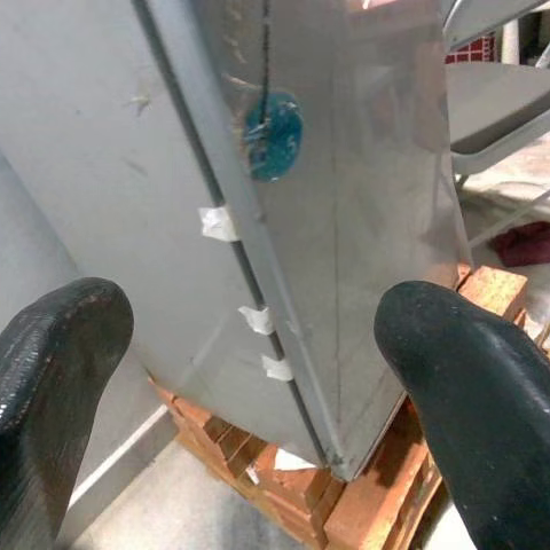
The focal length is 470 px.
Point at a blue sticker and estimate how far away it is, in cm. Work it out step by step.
Pixel: (273, 138)
Endpoints: (273, 93), (273, 179)
Span in pixels = 179 - 93 = 86 px
Physical span ~ 6.9 cm
Distance = focal length * physical span / span in pixels = 470 * 6.9 / 86 = 37.7 cm
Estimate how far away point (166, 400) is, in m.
0.865
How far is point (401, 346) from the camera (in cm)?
9.2
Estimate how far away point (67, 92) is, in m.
0.421
